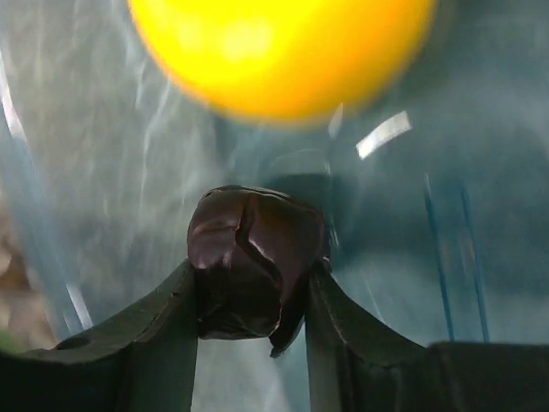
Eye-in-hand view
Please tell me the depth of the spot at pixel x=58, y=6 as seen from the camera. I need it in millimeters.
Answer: 199 millimeters
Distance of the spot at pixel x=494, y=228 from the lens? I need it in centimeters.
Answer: 14.4 centimeters
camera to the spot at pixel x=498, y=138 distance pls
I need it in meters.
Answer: 0.136 meters
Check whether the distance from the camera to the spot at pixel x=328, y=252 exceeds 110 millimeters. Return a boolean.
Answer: true
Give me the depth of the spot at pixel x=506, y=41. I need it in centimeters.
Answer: 12.8 centimeters
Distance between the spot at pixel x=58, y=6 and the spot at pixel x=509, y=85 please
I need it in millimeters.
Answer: 203 millimeters
